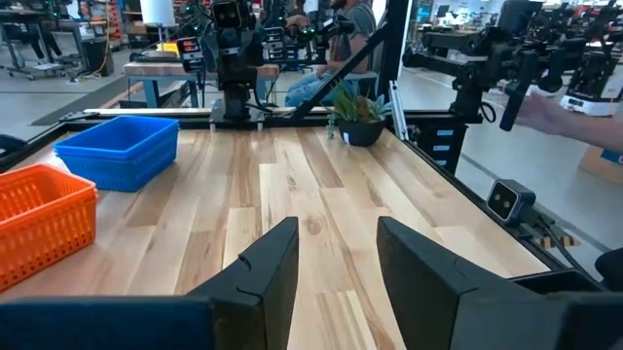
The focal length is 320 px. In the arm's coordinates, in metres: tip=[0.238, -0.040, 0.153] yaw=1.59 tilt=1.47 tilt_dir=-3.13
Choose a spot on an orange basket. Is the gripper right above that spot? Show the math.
Orange basket: at (29, 228)
Going straight down, the gripper lands: below the image
Gap right in the image ≈ -0.278 m
Gap up in the image ≈ 0.157 m
Image right, in the arm's axes = (cos(yaw), sin(yaw)) = (cos(1.59), sin(1.59)) = (-0.019, 1.000)
Image up, in the arm's axes = (-sin(yaw), cos(yaw)) = (-1.000, -0.019)
Move = gap right · image right + gap up · image up = -0.278 · (-0.019, 1.000) + 0.157 · (-1.000, -0.019) = (-0.152, -0.281) m
Goal = tip + move = (0.238, -0.040) + (-0.152, -0.281) = (0.086, -0.321) m
Distance to move = √((-0.152)² + (-0.281)²) = 0.319 m
Lined up (within 0.02 m)? 0.319 ≥ 0.02, so no
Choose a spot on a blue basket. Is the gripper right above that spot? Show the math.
Blue basket: at (120, 154)
Going straight down, the gripper lands: below the image
Gap right in the image ≈ -0.278 m
Gap up in the image ≈ 0.319 m
Image right, in the arm's axes = (cos(yaw), sin(yaw)) = (cos(1.59), sin(1.59)) = (-0.019, 1.000)
Image up, in the arm's axes = (-sin(yaw), cos(yaw)) = (-1.000, -0.019)
Move = gap right · image right + gap up · image up = -0.278 · (-0.019, 1.000) + 0.319 · (-1.000, -0.019) = (-0.314, -0.284) m
Goal = tip + move = (0.238, -0.040) + (-0.314, -0.284) = (-0.076, -0.324) m
Distance to move = √((-0.314)² + (-0.284)²) = 0.423 m
Lined up (within 0.02 m)? 0.423 ≥ 0.02, so no
